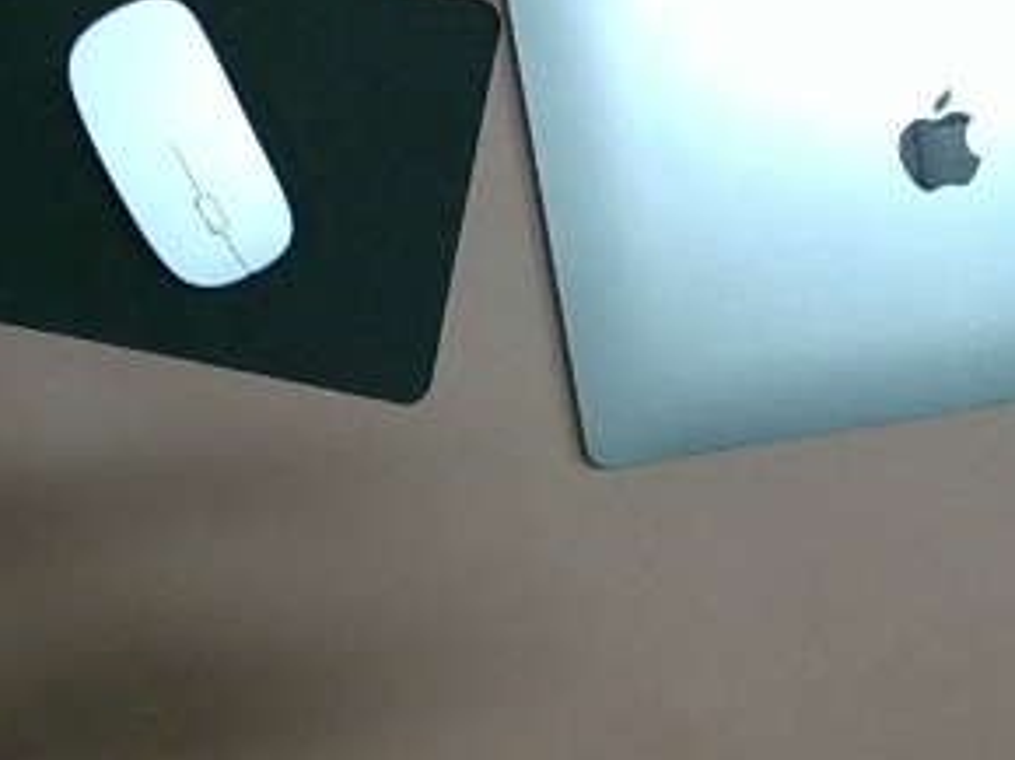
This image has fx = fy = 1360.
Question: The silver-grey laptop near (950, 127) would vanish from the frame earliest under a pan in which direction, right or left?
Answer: Left

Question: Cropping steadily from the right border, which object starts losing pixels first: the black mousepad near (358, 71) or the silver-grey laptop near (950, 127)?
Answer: The silver-grey laptop

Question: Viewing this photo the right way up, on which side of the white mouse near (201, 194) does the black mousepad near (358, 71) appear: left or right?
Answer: Right

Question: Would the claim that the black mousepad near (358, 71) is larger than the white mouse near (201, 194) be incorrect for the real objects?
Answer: No

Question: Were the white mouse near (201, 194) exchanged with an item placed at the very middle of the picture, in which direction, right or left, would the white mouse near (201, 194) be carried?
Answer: Right

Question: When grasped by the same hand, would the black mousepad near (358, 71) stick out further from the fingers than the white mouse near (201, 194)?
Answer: Yes

